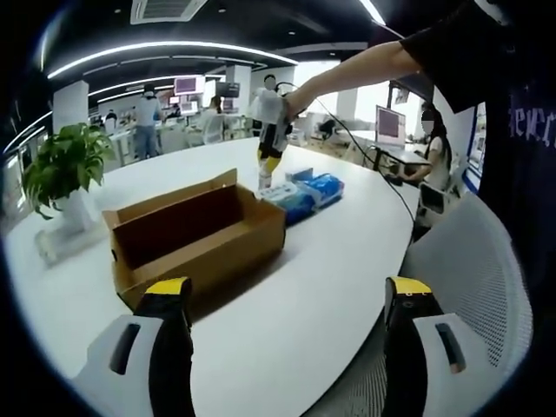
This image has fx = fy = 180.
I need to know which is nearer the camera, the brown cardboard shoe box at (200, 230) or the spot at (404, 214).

brown cardboard shoe box at (200, 230)

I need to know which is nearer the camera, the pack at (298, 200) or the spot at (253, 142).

pack at (298, 200)

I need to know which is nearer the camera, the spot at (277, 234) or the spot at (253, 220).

spot at (277, 234)

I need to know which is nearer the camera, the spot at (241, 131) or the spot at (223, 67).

spot at (241, 131)

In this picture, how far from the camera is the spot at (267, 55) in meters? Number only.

4.177

